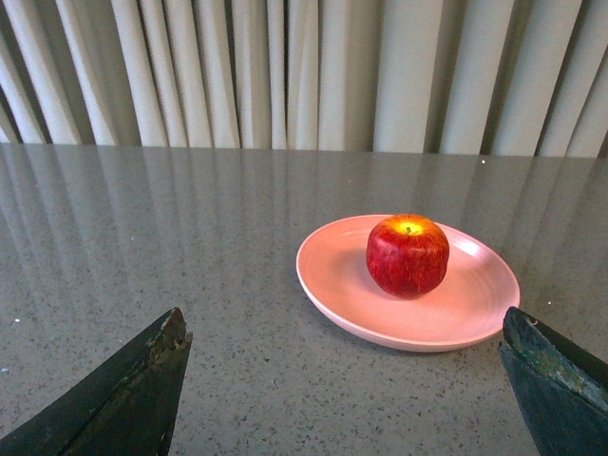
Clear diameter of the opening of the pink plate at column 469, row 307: 18.6cm
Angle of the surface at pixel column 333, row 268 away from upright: 77 degrees
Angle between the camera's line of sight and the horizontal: 28 degrees
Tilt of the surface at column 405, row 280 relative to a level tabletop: 87 degrees
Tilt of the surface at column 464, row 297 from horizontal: 10 degrees
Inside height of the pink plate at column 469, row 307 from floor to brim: 2.2cm
